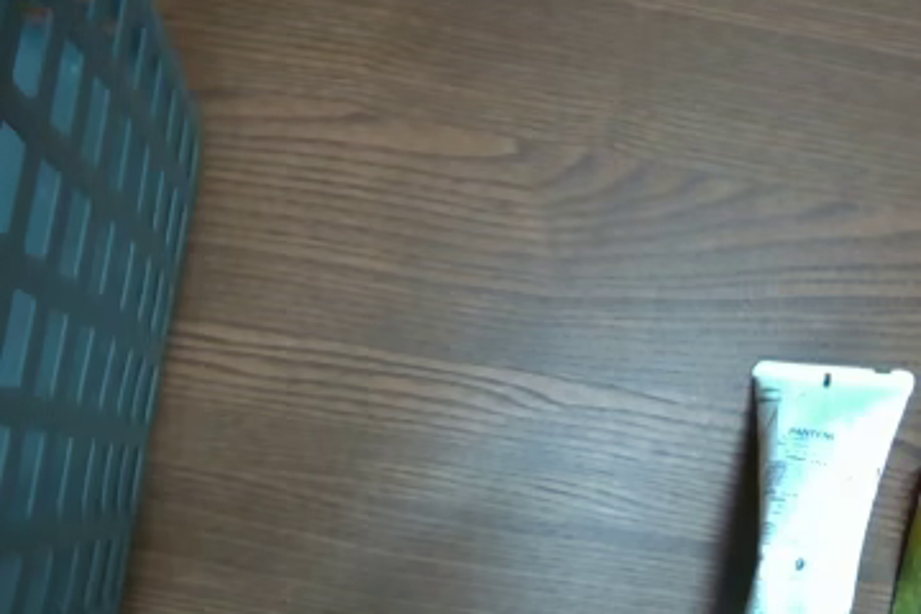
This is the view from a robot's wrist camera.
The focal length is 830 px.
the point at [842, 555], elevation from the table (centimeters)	4.0
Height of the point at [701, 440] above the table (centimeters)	0.0
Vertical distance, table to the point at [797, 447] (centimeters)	3.5
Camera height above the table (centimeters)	41.4
